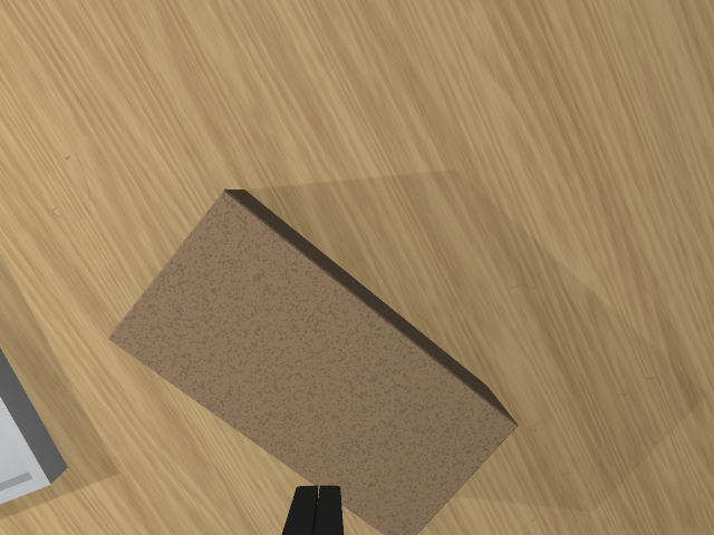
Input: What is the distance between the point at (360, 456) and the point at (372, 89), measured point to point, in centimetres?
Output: The distance from the point at (360, 456) to the point at (372, 89) is 18.4 cm.
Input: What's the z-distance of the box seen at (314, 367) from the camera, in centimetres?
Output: Relative to the camera, the box seen at (314, 367) sits at a depth of 20.7 cm.
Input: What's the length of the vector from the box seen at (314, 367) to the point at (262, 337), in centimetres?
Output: The straight-line distance between the box seen at (314, 367) and the point at (262, 337) is 2.7 cm.
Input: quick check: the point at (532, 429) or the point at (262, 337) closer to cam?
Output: Out of the point at (532, 429) and the point at (262, 337), closest to the camera is the point at (262, 337).
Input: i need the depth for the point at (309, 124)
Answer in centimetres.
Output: The distance between the lens and the point at (309, 124) is 23.4 cm.
